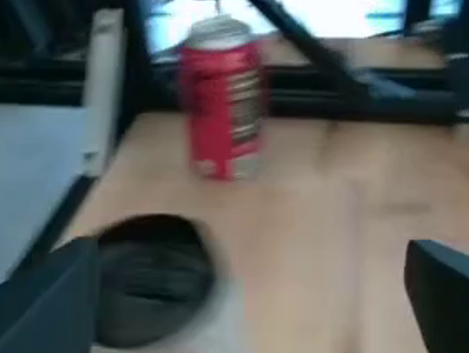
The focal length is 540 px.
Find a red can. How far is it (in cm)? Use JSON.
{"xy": [222, 74], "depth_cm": 38.4}
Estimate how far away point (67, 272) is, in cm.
8.4
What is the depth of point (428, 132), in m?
0.483
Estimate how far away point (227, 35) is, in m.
0.387
